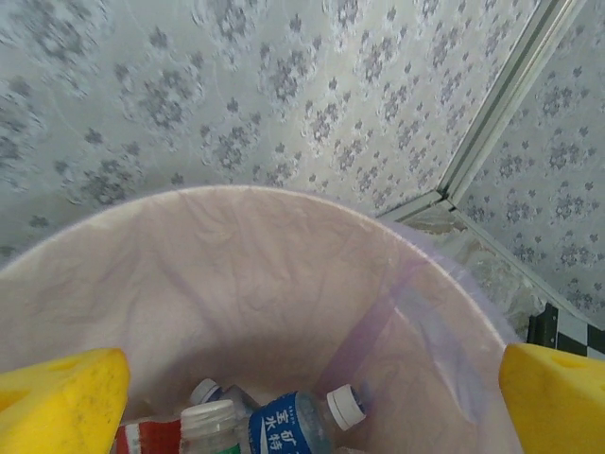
### does the camera sit more than 200 mm from the blue-label bottle @ (x=288, y=426)
yes

### Estimate the real-world distance between the point at (x=192, y=213) and the blue-label bottle @ (x=288, y=426). I need it in millimeters. Just the number.
182

### Find the depth of the point at (x=0, y=295). I need it in millimeters. Just the number.
169

### Find the distance between the point at (x=60, y=112) and the camera. I need it in millimeters. Just the number.
249

### How far into the scene is the point at (x=168, y=105), counting from the camera, in millimeters? Just the number.
293

